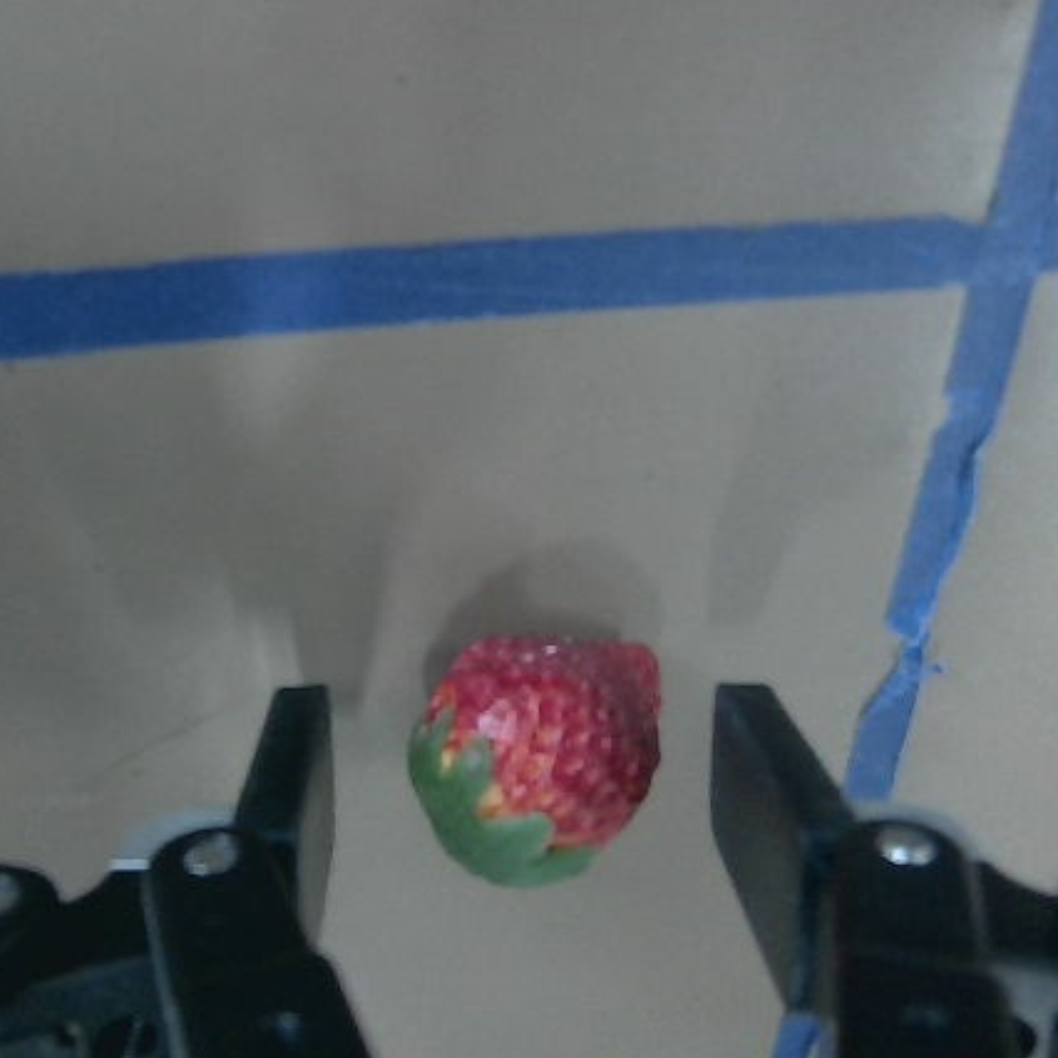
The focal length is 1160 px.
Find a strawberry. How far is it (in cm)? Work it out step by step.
Position in the image: (535, 741)
Endpoints: (527, 885), (538, 637)
Apparent span = √((538 - 527)² + (885 - 637)²) = 248 px
Physical span ≈ 3.2 cm
Depth = focal length × physical span / apparent span = 1160 × 3.2 / 248 = 15.0 cm
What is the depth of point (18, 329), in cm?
12.7
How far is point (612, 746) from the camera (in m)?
0.145
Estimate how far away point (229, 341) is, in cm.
13.3
